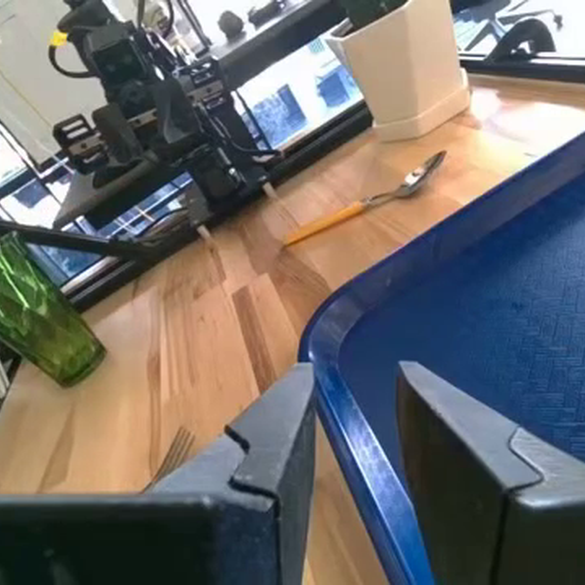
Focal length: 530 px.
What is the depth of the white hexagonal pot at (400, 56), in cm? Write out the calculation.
True size ≈ 11.5 cm
Edge pixels: (358, 85), (457, 55)
Size in the image = sqrt((457 - 358)^2 + (85 - 55)^2) = 103 px
Distance from the camera = focal length * true size / size in the image = 530 * 11.5 / 103 = 59.2 cm
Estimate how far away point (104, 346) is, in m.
0.60
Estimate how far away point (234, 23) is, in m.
1.20
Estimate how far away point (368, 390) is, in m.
0.34
